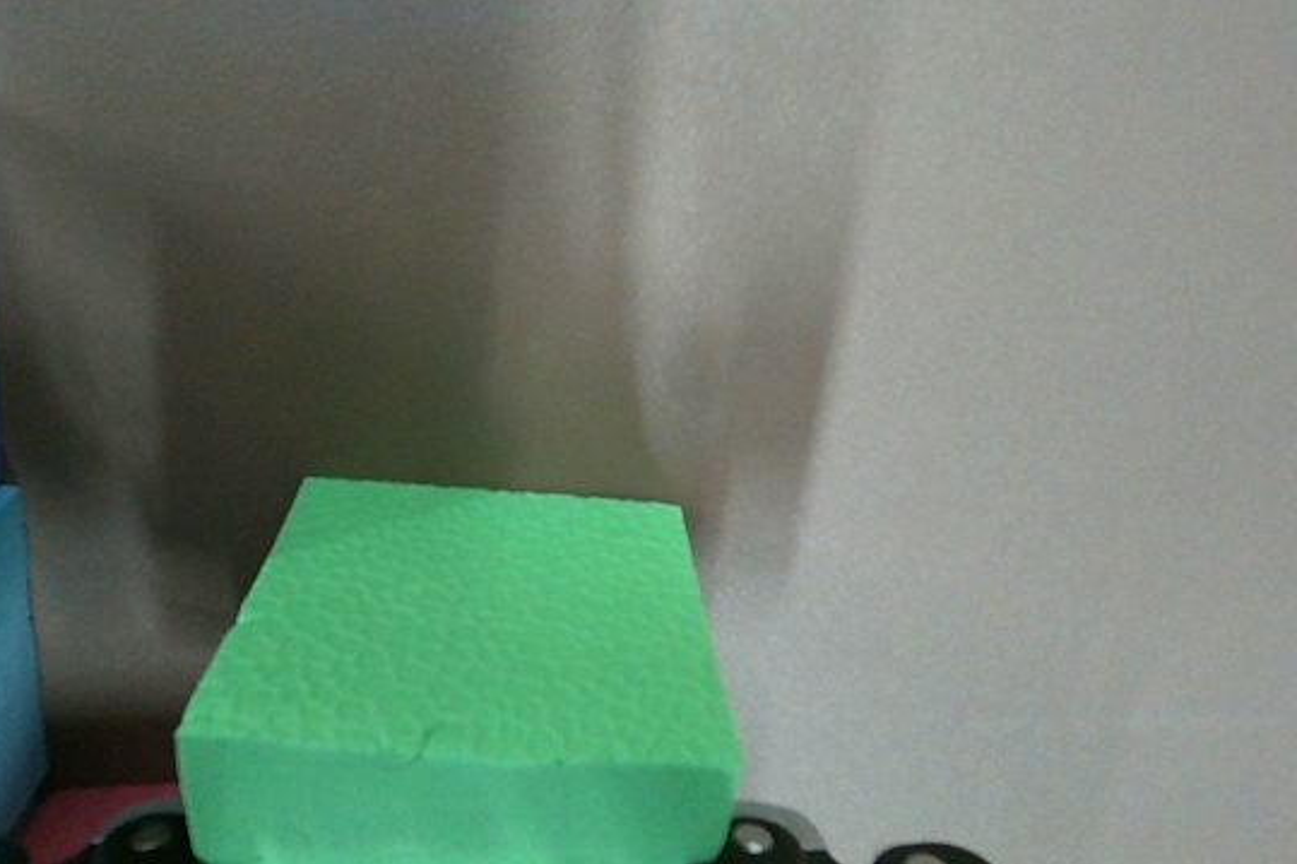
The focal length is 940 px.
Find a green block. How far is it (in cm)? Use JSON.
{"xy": [460, 752], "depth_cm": 9.7}
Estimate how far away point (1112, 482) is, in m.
0.15
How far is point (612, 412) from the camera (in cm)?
14.5
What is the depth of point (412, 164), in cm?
13.0
